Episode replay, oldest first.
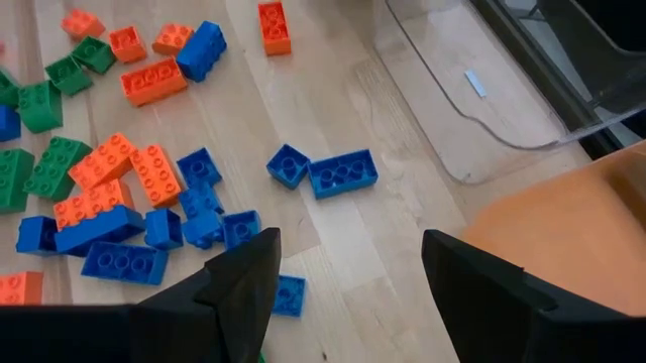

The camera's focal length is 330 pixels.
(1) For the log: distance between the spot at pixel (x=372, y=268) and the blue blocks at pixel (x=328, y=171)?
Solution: 10.2 cm
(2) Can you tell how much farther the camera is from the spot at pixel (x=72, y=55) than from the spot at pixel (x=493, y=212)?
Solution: 5.0 cm
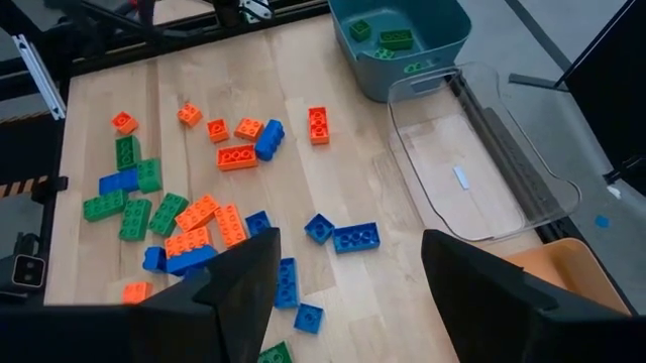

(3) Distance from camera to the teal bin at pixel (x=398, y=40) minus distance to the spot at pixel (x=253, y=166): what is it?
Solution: 9.4 cm
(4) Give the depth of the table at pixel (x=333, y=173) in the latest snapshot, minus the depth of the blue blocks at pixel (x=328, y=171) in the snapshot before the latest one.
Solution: 21.3 cm
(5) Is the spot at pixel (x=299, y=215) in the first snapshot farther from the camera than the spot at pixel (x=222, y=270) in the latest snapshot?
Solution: Yes
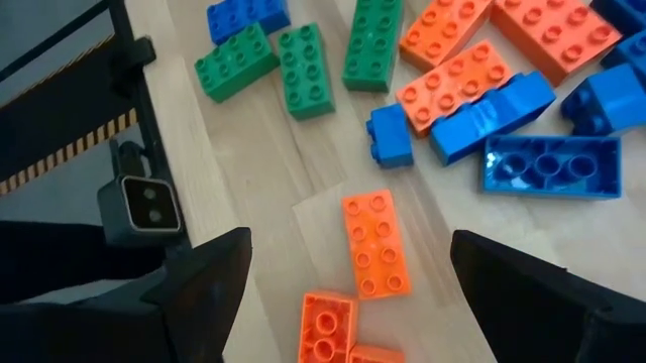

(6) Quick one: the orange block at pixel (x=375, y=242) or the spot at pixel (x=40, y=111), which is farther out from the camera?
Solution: The spot at pixel (x=40, y=111)
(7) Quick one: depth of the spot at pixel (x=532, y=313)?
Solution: 7.2 cm
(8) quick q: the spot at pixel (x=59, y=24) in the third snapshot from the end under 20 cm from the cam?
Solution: No
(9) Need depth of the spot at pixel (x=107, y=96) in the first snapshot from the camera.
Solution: 38.0 cm
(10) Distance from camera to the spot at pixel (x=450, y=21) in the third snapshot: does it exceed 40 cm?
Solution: No
